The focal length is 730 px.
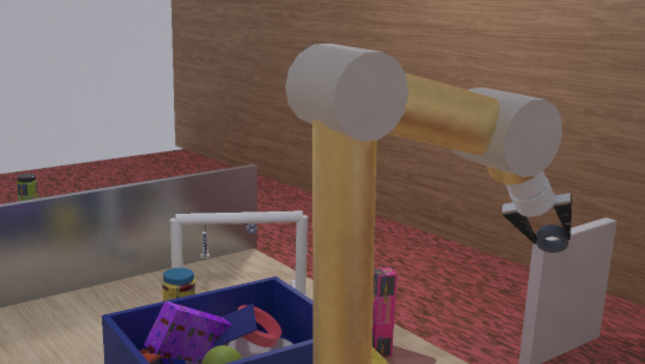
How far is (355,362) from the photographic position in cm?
100.3

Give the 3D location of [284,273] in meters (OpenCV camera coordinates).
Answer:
(-0.101, 0.245, 1.954)

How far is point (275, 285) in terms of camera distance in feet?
5.292

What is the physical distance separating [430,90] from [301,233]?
33.66 inches

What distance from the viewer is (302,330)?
154.0 cm

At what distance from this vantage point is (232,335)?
1.414 metres

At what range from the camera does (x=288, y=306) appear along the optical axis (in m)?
1.577

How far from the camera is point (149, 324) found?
1.461 metres

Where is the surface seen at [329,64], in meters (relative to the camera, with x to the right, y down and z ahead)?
(0.008, -0.142, 0.887)

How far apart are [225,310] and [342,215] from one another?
2.301 ft

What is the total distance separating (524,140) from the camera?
39.84 inches

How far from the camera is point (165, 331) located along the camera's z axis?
132.1cm

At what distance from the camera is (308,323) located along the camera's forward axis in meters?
1.516

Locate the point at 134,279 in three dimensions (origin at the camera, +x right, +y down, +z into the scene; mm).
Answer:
(-490, 254, 1879)
